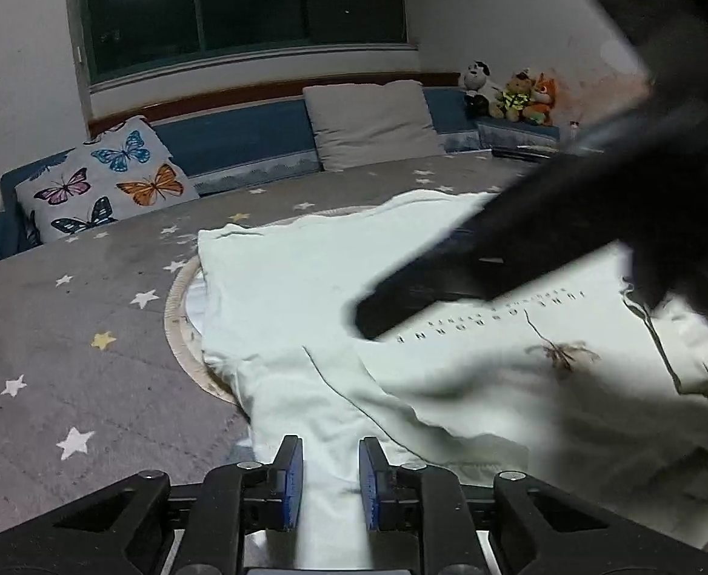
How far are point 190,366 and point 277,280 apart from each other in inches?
4.56

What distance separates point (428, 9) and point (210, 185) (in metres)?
1.930

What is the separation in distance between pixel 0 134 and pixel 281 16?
1.811m

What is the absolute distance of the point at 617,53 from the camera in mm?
1493

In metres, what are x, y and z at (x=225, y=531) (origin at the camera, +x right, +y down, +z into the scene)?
(-0.022, 0.043, 0.068)

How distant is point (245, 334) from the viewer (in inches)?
11.02

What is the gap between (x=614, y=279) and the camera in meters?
0.318

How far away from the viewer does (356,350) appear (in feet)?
0.841

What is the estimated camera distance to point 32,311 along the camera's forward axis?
1.106ft

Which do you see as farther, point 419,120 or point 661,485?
point 419,120

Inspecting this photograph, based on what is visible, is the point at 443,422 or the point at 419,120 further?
the point at 419,120

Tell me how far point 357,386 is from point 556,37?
2243mm

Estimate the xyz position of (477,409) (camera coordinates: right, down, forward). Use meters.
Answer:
(0.061, 0.059, 0.208)

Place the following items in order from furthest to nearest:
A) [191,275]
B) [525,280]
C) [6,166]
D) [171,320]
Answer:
1. [6,166]
2. [191,275]
3. [171,320]
4. [525,280]

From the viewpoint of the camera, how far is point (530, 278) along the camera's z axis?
0.113 metres

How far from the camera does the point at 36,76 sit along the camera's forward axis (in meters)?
1.435

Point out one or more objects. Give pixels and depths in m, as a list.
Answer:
- pale shirt [303, 300]: 0.318 m

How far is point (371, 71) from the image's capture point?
271.6 cm
